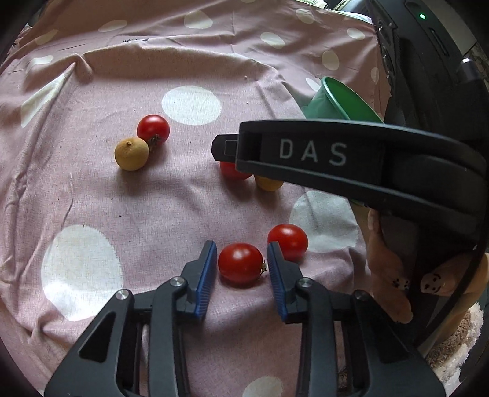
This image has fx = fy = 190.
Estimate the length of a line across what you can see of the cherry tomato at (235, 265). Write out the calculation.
Actual size ≈ 2.9 cm
Edge pixels: (218, 269), (263, 259)
Apparent size = sqrt((263 - 218)^2 + (269 - 259)^2) = 46 px
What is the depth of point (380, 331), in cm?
4.5
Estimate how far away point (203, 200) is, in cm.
14.1
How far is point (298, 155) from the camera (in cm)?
4.6
